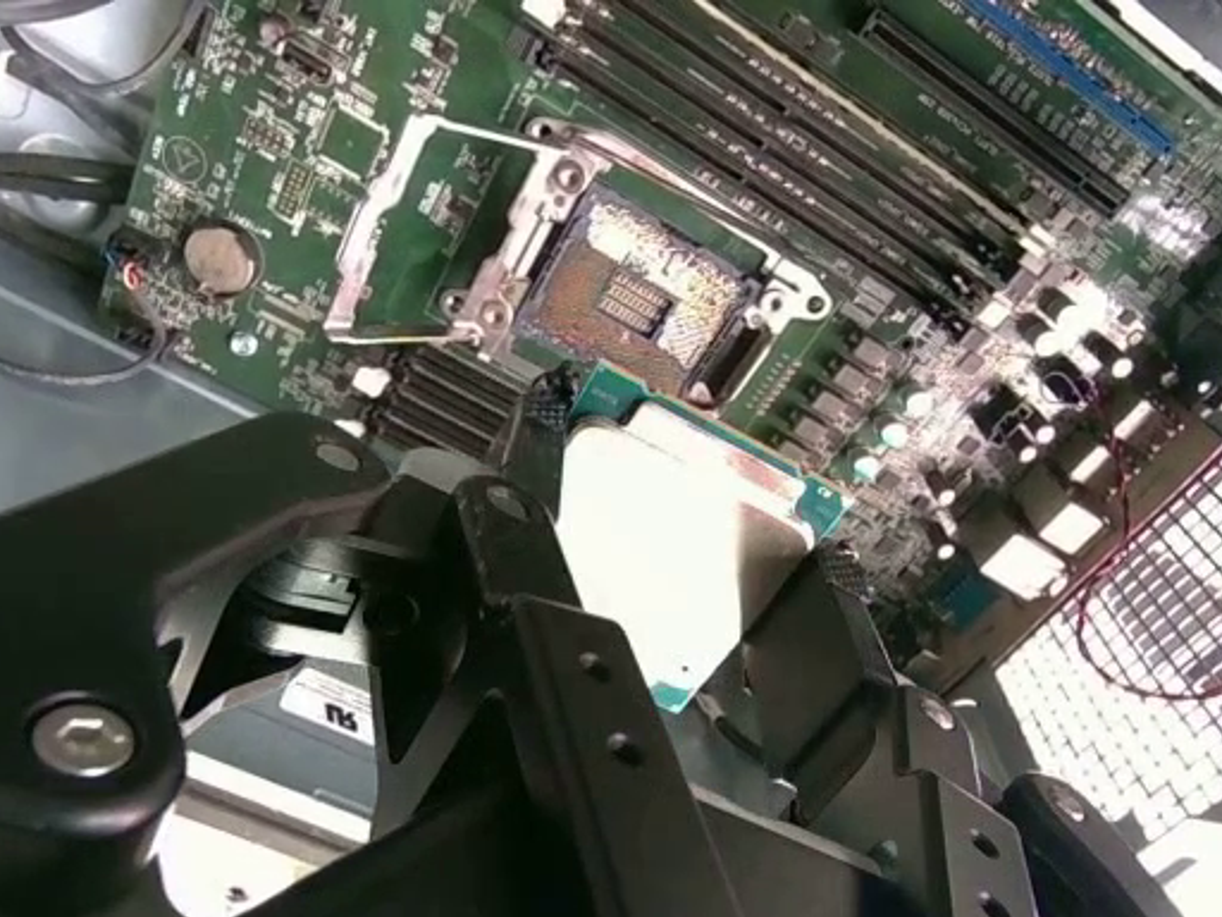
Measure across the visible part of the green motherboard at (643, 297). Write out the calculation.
Actual size ≈ 32.7 cm
Edge pixels: (108, 297), (1180, 297)
Size in pixels = 1180 - 108 = 1072 px
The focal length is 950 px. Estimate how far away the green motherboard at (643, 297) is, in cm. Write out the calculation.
Distance from the camera = focal length * actual size / size in pixels = 950 * 32.7 / 1072 = 29.0 cm
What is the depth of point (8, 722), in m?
0.061
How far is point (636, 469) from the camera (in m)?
0.144
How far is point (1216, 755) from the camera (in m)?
0.234
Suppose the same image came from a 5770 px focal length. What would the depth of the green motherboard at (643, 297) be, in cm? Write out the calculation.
Distance from the camera = focal length * actual size / size in pixels = 5770 * 32.7 / 1072 = 176.0 cm
